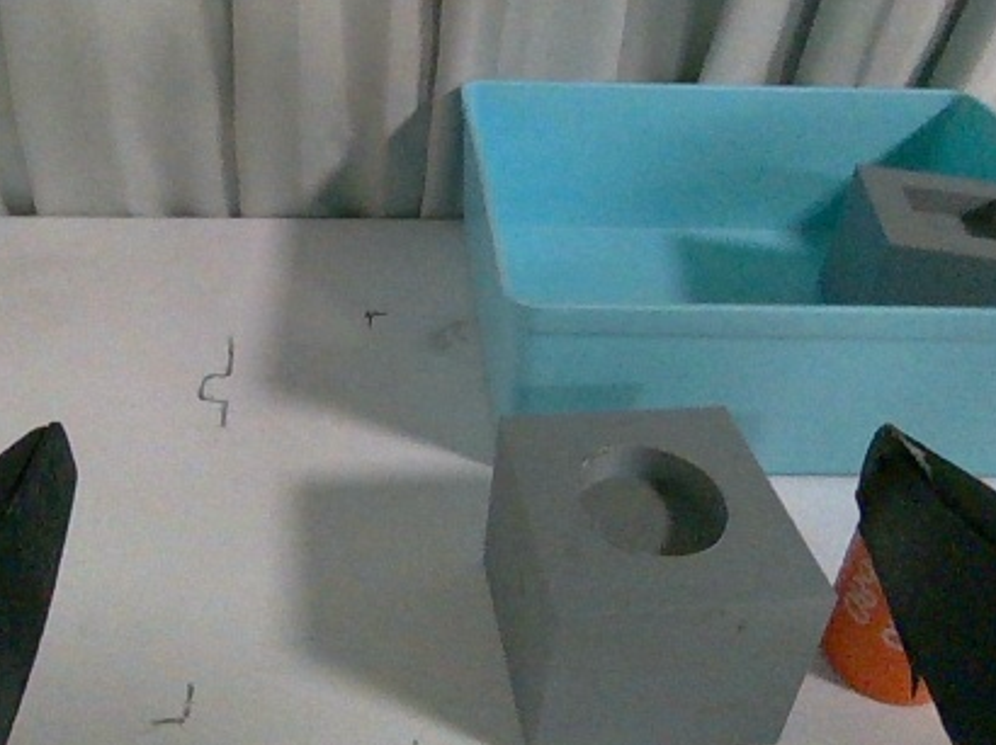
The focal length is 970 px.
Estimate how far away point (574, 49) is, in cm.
57.7
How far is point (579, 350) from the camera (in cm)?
40.0
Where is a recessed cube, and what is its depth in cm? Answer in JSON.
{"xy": [640, 610], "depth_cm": 29.0}
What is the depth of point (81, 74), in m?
0.583
